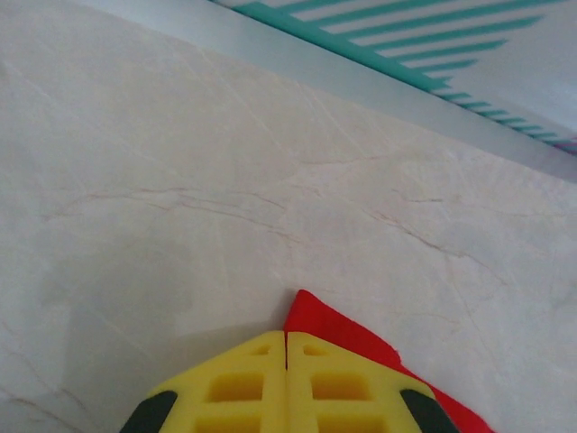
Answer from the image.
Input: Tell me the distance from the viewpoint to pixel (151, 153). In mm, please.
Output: Pixel (151, 153) sits about 91 millimetres away.
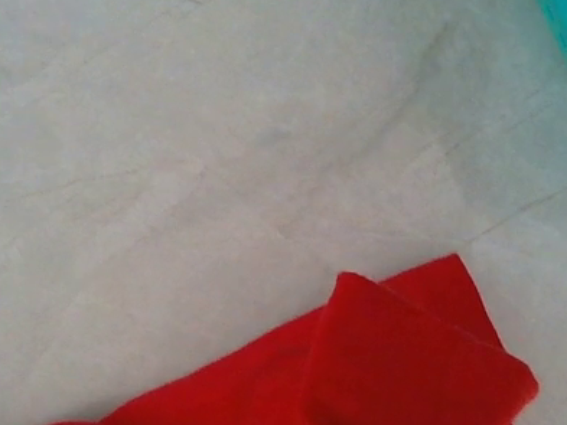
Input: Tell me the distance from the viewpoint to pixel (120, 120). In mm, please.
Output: Pixel (120, 120) sits about 224 millimetres away.
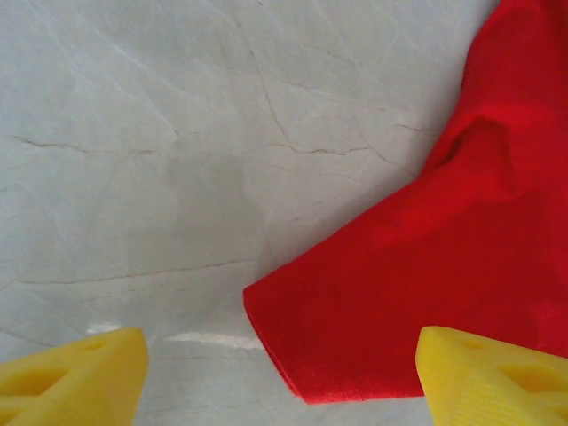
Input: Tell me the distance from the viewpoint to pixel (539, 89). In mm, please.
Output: Pixel (539, 89) sits about 159 millimetres away.
